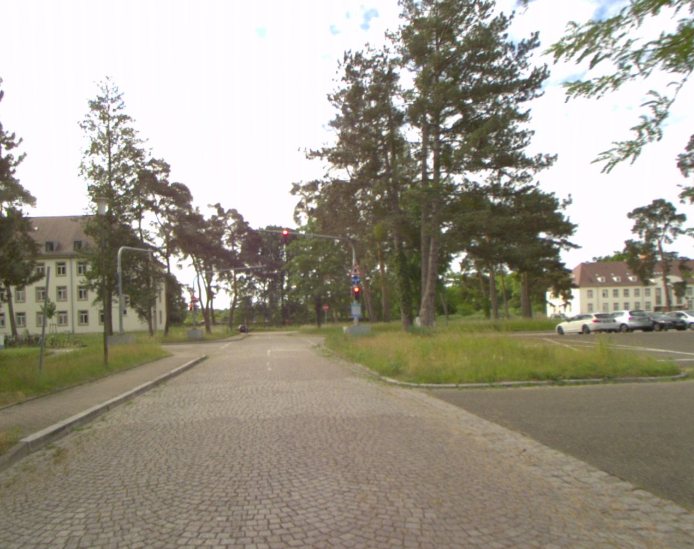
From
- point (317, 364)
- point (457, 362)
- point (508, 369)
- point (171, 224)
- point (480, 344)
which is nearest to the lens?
point (508, 369)

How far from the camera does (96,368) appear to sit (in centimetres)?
1283

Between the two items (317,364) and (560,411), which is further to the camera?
(317,364)

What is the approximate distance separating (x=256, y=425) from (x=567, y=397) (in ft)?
21.2

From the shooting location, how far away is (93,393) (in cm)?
1087

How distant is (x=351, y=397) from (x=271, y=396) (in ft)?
5.72

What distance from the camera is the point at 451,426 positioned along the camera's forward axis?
26.4 ft

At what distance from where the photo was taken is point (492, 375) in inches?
477

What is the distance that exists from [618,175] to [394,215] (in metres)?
27.0

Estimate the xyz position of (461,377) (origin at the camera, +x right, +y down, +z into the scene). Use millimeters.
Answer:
(2593, 2477, 12195)

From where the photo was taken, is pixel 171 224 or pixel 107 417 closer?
pixel 107 417

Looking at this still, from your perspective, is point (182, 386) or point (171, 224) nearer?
point (182, 386)

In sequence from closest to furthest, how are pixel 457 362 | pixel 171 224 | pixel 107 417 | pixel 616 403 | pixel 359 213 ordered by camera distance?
pixel 107 417
pixel 616 403
pixel 457 362
pixel 359 213
pixel 171 224

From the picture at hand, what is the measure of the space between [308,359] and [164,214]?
101 feet

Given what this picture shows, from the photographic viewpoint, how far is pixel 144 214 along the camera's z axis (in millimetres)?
43357

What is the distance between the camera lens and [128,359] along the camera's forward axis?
58.4ft

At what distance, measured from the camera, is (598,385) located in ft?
38.4

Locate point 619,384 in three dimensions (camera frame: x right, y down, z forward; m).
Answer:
(5.83, 2.48, 11.74)

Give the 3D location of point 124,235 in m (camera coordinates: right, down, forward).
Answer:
(-20.16, -3.49, 42.56)

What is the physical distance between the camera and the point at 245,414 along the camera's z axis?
27.9ft

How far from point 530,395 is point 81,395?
9833 mm

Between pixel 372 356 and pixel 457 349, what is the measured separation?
2.72m

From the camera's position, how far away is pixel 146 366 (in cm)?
1754
